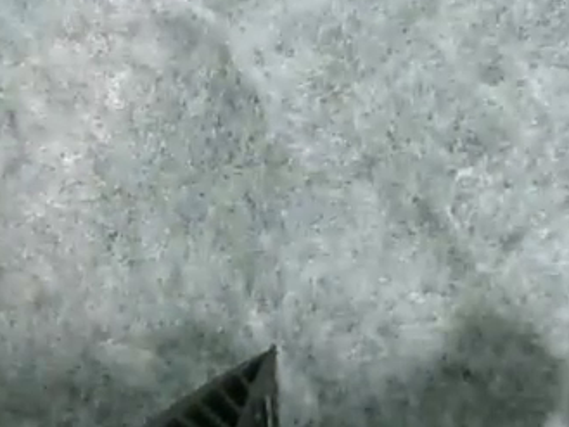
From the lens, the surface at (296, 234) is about 5.2 inches away.
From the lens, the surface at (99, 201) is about 5.4 inches away.
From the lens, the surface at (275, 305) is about 5.2 inches away.
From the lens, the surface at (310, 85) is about 5.4 inches away.
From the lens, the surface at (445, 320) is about 5.0 inches away.
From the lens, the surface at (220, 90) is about 5.4 inches away.
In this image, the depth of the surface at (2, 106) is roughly 5.6 inches.
